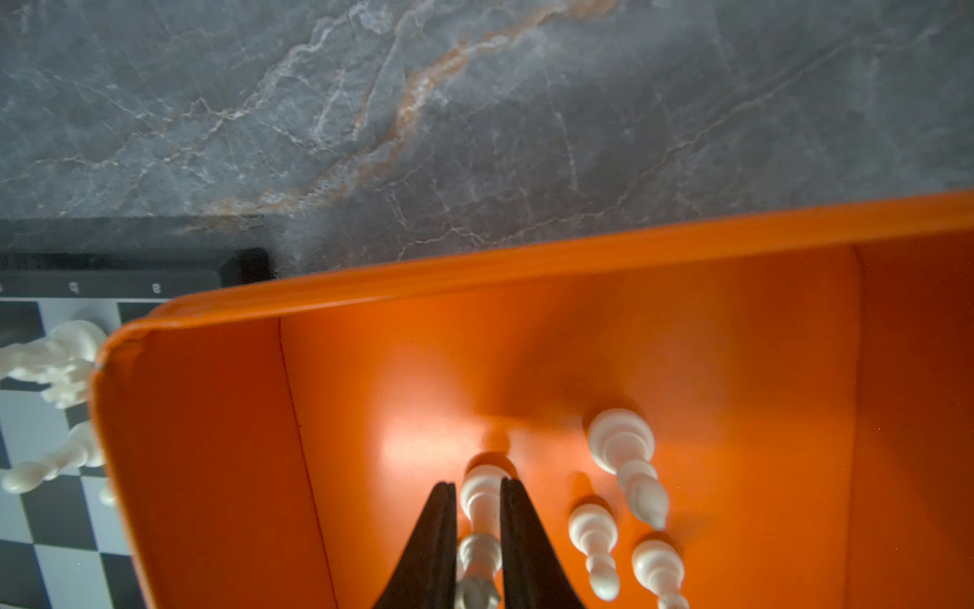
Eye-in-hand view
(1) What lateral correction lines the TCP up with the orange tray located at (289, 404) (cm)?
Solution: Something like 6.7 cm to the left.
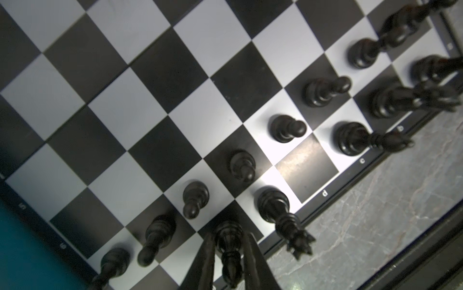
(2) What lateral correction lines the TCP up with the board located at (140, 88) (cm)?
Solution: Something like 5.0 cm to the left.
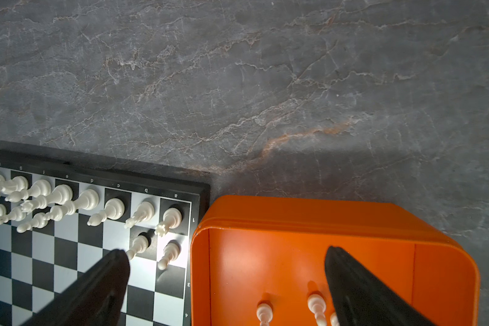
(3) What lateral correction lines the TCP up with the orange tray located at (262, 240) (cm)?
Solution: Something like 3.7 cm to the right.
